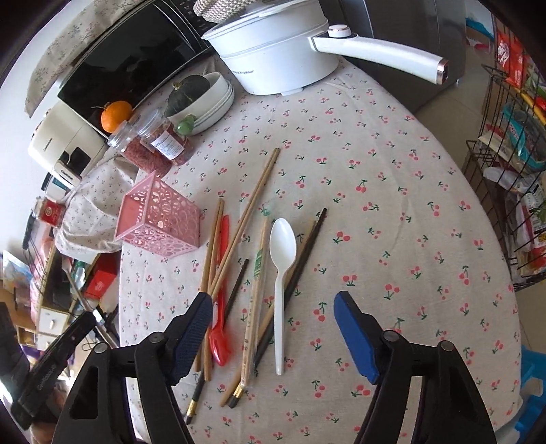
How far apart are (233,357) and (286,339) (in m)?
0.067

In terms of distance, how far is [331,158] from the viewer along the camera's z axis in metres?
0.247

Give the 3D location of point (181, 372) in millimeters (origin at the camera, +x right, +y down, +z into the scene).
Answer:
(-38, 53, 67)

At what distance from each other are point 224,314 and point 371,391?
0.176 m

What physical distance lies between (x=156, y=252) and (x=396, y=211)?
0.310 m

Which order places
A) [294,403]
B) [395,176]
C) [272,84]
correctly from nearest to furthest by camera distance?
[294,403]
[395,176]
[272,84]

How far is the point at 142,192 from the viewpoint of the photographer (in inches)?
9.51

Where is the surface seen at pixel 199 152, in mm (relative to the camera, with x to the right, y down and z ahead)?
(-145, -168, 362)

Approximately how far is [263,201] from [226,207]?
0.192ft

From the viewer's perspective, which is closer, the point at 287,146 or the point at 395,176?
the point at 395,176

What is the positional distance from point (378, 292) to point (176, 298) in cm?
25.3

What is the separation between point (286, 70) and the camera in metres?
0.271

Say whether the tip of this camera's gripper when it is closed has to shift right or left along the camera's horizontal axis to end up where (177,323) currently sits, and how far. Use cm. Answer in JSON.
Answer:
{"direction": "left", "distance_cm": 4.5}

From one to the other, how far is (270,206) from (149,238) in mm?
158

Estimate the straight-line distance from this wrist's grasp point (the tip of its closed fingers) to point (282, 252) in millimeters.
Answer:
93

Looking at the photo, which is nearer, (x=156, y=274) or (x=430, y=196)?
(x=430, y=196)

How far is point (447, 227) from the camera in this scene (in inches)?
6.31

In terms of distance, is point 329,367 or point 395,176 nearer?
point 329,367

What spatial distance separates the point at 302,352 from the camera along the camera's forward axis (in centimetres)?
18.1

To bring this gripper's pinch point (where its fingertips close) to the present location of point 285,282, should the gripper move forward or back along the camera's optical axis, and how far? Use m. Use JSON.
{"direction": "forward", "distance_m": 0.081}

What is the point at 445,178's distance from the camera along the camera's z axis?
0.573 feet

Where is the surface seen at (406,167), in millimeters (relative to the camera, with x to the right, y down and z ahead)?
(155, -85, 201)

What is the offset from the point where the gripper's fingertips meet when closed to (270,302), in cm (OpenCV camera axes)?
(-0.5, 2.8, 8.4)

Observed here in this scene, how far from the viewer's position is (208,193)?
12.19 inches

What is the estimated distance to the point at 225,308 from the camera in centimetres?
22.8

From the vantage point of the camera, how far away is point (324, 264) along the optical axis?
205 mm

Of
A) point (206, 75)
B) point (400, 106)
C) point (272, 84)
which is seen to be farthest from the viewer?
point (206, 75)
